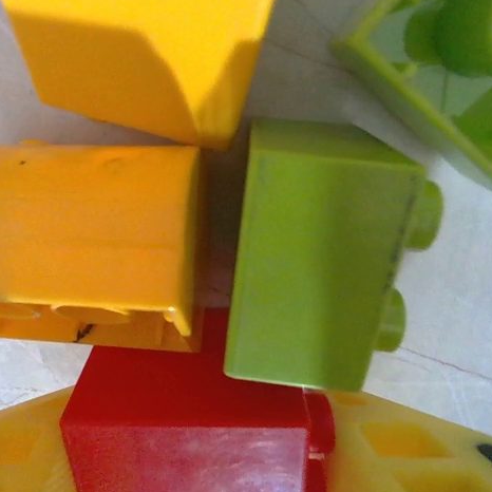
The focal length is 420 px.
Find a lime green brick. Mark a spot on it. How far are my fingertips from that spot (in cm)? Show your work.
Where the fingertips would meet: pixel (202, 402), depth ≈ 9.3 cm
Lime green brick: pixel (318, 256), depth ≈ 4.9 cm
Ahead = object depth - fingertip depth = 4.9 - 9.3 = -4.4 cm
Right of the fingertips ≈ 1.3 cm
Down from the fingertips ≈ -3.4 cm
Distance = sqrt(ahead^2 + right^2 + down^2) = sqrt((-4.4)^2 + 1.3^2 + (-3.4)^2) = 5.7 cm
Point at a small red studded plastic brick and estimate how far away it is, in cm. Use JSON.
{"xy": [190, 414], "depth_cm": 6.6}
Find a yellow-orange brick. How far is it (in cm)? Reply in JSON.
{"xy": [32, 235], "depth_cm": 5.2}
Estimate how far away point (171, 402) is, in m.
0.069
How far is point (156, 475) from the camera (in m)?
0.069
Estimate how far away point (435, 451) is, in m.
0.066
